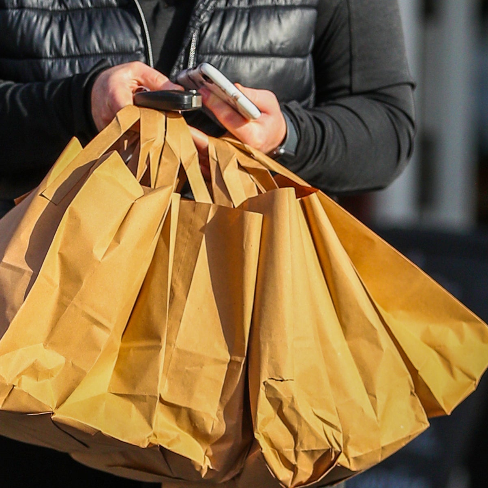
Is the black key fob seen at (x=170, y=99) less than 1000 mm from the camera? No.
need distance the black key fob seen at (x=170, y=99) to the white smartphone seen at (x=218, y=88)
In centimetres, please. My estimate is 6.3 cm.
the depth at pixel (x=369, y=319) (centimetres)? 197.2 cm or so.
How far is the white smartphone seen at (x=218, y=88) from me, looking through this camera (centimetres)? Roughly 197.0 cm.
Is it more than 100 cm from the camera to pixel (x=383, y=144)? Yes.
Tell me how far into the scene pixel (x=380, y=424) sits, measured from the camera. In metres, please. Pixel (x=380, y=424) sits about 1.959 m away.
